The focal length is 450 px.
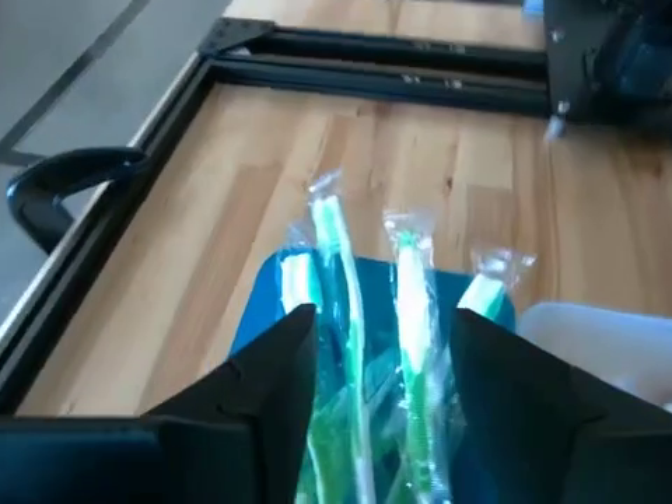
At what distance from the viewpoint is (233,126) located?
39.9cm

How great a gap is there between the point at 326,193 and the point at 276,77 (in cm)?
14.7

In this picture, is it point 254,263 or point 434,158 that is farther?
point 434,158

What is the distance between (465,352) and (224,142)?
0.337 metres

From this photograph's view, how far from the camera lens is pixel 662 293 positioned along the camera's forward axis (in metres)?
0.286

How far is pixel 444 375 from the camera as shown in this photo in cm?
20.5

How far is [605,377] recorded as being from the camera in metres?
0.239

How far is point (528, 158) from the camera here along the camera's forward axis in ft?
1.184

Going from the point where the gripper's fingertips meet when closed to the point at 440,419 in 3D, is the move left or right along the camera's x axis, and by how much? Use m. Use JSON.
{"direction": "right", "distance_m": 0.034}

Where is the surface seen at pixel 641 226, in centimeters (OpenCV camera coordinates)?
(21.9, -1.8, 31.8)

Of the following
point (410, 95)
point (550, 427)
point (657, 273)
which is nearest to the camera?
point (550, 427)

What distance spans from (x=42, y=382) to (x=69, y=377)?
15 millimetres

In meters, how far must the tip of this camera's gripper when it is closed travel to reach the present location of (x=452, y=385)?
0.112

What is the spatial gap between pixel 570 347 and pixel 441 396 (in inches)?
3.54

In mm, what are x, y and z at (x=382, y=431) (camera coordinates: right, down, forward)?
(21, 79, 199)

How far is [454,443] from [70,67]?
2.387 meters

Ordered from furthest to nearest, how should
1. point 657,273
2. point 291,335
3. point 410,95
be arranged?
1. point 410,95
2. point 657,273
3. point 291,335

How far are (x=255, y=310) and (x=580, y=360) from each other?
17.9cm

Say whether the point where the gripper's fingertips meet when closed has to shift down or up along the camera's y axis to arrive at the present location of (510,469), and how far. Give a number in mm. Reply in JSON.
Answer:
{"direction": "down", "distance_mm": 17}

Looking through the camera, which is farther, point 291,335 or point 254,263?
point 254,263

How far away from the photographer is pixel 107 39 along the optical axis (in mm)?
2155

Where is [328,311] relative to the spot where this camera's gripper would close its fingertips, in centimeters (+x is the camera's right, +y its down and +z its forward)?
(-1.6, 0.8, 10.3)

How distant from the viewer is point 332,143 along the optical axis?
381 millimetres

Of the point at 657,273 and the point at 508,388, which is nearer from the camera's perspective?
the point at 508,388

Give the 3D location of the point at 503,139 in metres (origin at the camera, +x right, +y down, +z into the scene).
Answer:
(0.139, -0.094, 0.375)

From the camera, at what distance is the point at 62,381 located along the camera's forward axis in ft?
0.886

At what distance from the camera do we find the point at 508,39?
0.446 m
